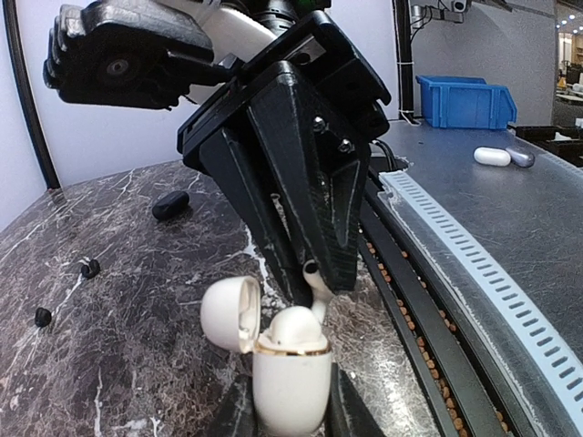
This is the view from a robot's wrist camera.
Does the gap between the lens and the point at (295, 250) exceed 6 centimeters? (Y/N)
Y
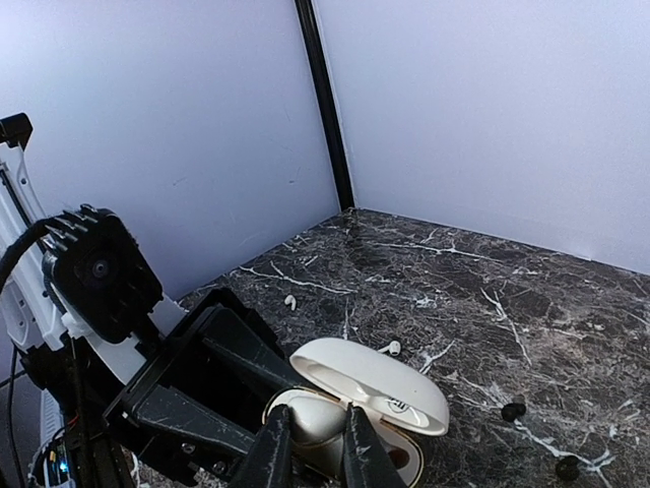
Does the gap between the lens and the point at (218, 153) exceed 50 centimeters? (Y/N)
Y
